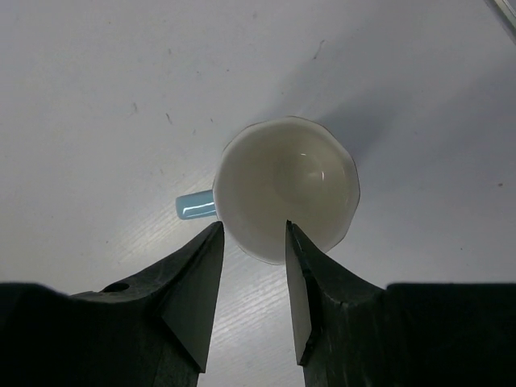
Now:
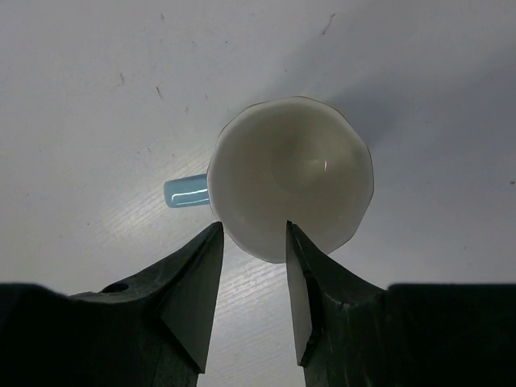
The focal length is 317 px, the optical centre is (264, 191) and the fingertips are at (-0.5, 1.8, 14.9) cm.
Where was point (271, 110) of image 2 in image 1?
[267, 128]
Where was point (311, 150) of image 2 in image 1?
[307, 163]
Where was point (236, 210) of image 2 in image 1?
[240, 218]
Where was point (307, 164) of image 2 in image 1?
[304, 175]
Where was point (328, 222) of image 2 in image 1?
[323, 225]
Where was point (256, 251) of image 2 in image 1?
[259, 254]
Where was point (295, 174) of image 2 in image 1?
[294, 185]
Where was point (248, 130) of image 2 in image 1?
[248, 147]
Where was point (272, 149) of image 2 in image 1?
[271, 164]
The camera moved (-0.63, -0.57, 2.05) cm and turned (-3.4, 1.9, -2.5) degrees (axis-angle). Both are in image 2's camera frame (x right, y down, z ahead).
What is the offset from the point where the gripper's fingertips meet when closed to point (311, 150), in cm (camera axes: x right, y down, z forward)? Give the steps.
In image 1: (307, 163)
Lens distortion: small
Without the rotation = (307, 163) rotated by (3.4, -1.9, 2.5) degrees = (298, 146)
Parallax in x = 298 − 311 = -13 px
Pixels from centre = 298 − 264 = 34 px
Depth = (focal length × move right − pixels from centre × move ahead) ÷ parallax = (317 × (-0.63) − 34 × 2.05) ÷ (-13) = (-199.71 − 69.7) ÷ (-13) = -269.41 ÷ (-13) = 20.7 cm
Right of the camera = (x − centre x) × depth ÷ focal length = (311 − 264) × 20.7 ÷ 317 = 3.1 cm
Down from the camera = (y − centre y) × depth ÷ focal length = (150 − 191) × 20.7 ÷ 317 = -2.7 cm
From the fingertips = (right, down, depth) − fingertips = (3.1, -2.7, 20.7) − (-0.5, 1.8, 14.9) = (3.6, -4.5, 5.8) cm
Is that point where the fingertips would close? no
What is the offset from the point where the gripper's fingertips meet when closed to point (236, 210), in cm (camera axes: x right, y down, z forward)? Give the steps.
In image 1: (240, 218)
Lens distortion: small
Without the rotation = (240, 218) rotated by (3.4, -1.9, 2.5) degrees = (229, 198)
Parallax in y = 198 − 210 = -12 px
Pixels from centre = 198 − 191 = 7 px
Depth = (focal length × move down − pixels from centre × move ahead) ÷ parallax = (317 × (-0.57) − 7 × 2.05) ÷ (-12) = (-180.69 − 14.35) ÷ (-12) = -195.04 ÷ (-12) = 16.3 cm
Right of the camera = (x − centre x) × depth ÷ focal length = (236 − 264) × 16.3 ÷ 317 = -1.4 cm
Down from the camera = (y − centre y) × depth ÷ focal length = (210 − 191) × 16.3 ÷ 317 = 1.0 cm
From the fingertips = (right, down, depth) − fingertips = (-1.4, 1.0, 16.3) − (-0.5, 1.8, 14.9) = (-0.9, -0.8, 1.4) cm
Is that point where the fingertips would close? no
